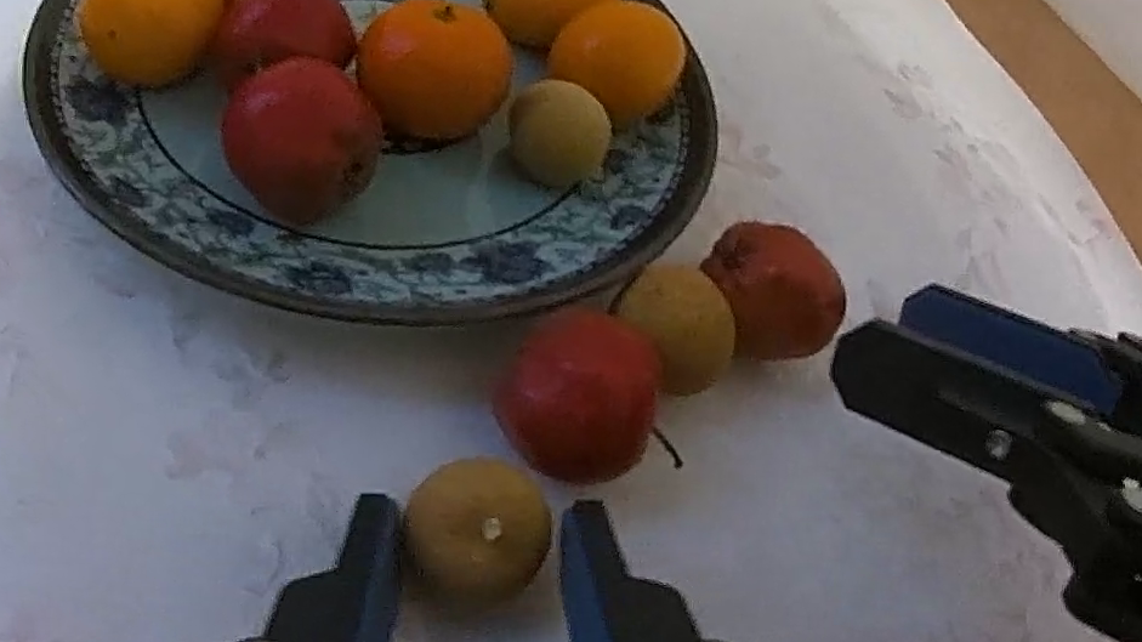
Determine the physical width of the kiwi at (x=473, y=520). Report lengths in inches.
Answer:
around 1 in
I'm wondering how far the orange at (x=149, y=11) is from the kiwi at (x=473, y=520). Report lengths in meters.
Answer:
around 0.12 m
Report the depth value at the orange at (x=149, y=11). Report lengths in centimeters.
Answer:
around 14 cm
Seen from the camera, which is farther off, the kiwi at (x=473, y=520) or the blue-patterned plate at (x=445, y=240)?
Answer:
the blue-patterned plate
